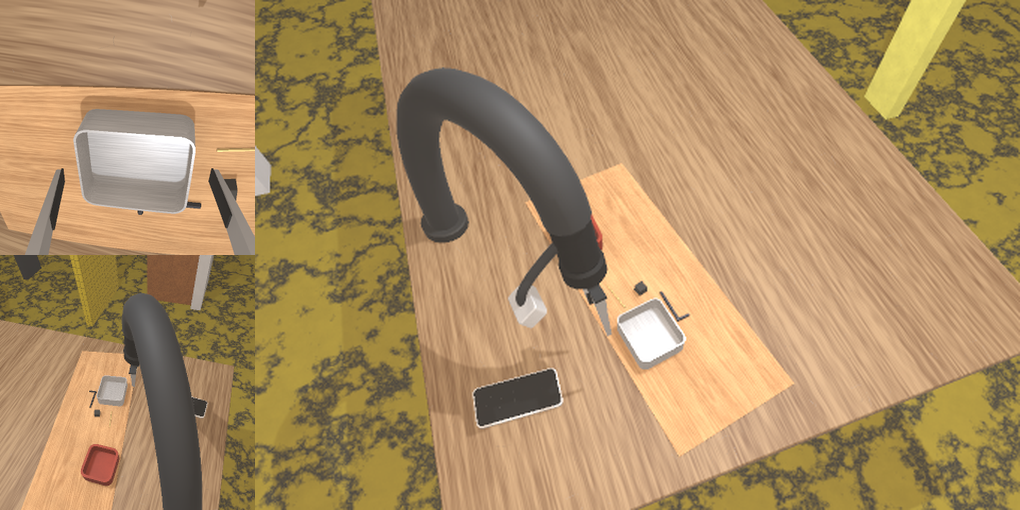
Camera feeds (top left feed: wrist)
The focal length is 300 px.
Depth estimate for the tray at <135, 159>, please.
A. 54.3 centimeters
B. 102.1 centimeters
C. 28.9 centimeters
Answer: C
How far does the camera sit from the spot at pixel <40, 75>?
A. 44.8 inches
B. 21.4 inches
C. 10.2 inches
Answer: C
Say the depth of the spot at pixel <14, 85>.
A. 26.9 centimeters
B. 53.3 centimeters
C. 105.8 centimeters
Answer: A
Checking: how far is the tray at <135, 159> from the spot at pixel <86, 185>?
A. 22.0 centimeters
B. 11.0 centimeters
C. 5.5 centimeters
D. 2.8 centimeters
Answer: C
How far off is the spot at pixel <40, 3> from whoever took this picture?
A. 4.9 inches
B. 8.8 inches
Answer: B
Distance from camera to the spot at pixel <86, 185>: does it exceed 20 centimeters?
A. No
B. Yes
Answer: B
